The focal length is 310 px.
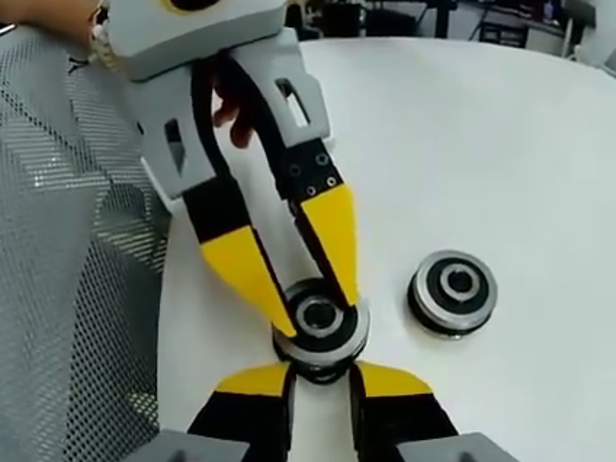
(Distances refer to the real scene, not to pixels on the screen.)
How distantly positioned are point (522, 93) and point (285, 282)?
403 millimetres

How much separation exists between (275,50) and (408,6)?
2.022 metres

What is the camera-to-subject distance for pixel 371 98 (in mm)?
298

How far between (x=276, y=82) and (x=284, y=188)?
0.047 m

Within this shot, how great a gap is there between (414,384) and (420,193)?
5.45 inches

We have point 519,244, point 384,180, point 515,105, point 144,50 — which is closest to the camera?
point 144,50

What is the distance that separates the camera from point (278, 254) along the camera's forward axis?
0.567ft

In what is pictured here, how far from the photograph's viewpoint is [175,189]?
110mm

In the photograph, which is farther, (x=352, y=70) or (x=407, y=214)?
(x=352, y=70)

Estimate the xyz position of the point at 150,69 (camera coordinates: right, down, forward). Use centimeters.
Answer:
(-6.6, -6.5, 10.2)

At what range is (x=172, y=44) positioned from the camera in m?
0.093

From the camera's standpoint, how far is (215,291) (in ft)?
0.524

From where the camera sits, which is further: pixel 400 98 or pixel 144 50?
pixel 400 98

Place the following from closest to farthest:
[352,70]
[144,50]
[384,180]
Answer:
[144,50] → [384,180] → [352,70]

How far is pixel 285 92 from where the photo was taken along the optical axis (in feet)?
0.415

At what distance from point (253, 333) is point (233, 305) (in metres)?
0.020

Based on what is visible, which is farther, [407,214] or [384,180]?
[384,180]

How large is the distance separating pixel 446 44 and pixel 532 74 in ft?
0.595

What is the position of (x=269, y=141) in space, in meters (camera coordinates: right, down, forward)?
(-0.017, -0.039, 0.129)

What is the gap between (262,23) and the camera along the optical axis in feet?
0.341

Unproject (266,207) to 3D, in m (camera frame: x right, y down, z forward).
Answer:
(-0.027, -0.015, 0.199)

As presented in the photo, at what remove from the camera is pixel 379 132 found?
0.249m

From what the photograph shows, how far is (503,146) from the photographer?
0.758 feet
